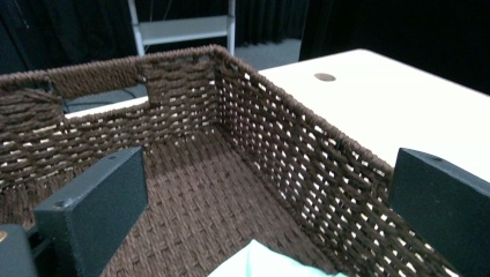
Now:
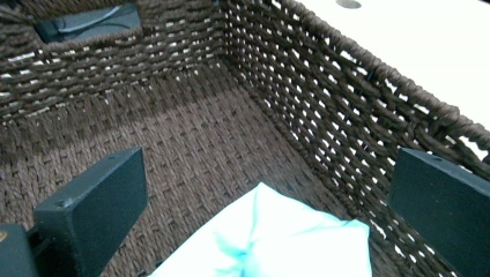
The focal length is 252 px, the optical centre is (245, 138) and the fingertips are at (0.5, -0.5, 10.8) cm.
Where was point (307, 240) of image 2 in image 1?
out of view
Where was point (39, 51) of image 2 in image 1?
[61, 123]
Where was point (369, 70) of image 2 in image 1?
[337, 141]
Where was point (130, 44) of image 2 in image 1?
[137, 116]
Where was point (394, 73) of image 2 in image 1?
[355, 144]
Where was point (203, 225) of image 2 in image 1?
out of view
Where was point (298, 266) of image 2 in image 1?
out of view
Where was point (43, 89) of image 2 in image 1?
[56, 155]
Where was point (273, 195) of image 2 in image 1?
[264, 252]
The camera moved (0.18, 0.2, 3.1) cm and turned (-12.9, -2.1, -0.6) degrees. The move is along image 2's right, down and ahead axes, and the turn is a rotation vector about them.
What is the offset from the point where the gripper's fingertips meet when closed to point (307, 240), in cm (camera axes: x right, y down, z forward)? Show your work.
Same point in image 1: out of view, so can't triangulate
Depth by eye: about 16.5 cm
Right of the camera = (x - centre x) * depth / focal length = (307 - 245) * 16.5 / 252 = 4.1 cm
Down from the camera = (y - centre y) * depth / focal length = (240 - 138) * 16.5 / 252 = 6.7 cm
From the fingertips = (right, down, depth) - fingertips = (4.1, 6.7, 16.5) - (0.5, -0.5, 10.8) = (3.6, 7.2, 5.7) cm
Would the fingertips close on that exact spot? no
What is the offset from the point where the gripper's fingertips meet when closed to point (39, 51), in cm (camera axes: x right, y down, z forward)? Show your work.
Same point in image 1: (61, 123)
Lens distortion: small
With the camera's turn undone = (61, 123) rotated by (12.9, 2.1, 0.6) degrees = (68, 64)
Parallax in x = 68 - 39 = 29 px
Pixels from centre = 68 - 245 = -177 px
Depth = (focal length * move right - pixels from centre * move ahead) / parallax = (252 * 0.18 - (-177) * 3.1) / 29 = (45.36 - (-548.7)) / 29 = 594.06 / 29 = 20.5 cm
Right of the camera: about -16.9 cm
Down from the camera: about -7.2 cm
From the fingertips = (right, down, depth) - fingertips = (-16.9, -7.2, 20.5) - (0.5, -0.5, 10.8) = (-17.4, -6.7, 9.7) cm
Would the fingertips close on that exact spot? no
